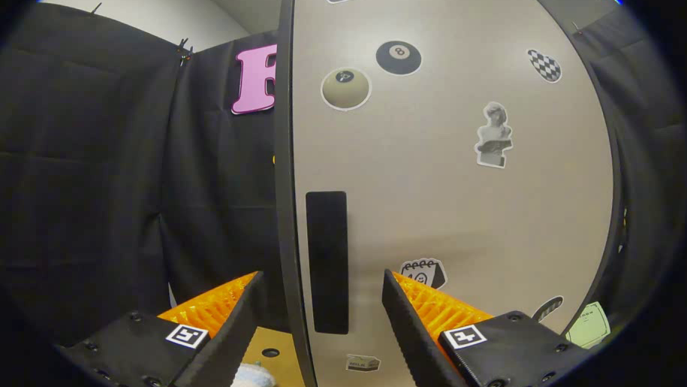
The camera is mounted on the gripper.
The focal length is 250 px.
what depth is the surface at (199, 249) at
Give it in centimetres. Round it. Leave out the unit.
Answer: 66
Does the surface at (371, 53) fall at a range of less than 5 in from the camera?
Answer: No
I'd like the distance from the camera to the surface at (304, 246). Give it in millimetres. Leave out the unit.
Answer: 202
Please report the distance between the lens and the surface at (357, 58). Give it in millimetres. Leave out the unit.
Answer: 196
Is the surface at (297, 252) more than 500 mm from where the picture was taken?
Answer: No
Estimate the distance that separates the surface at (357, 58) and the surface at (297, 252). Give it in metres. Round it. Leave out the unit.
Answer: 0.22
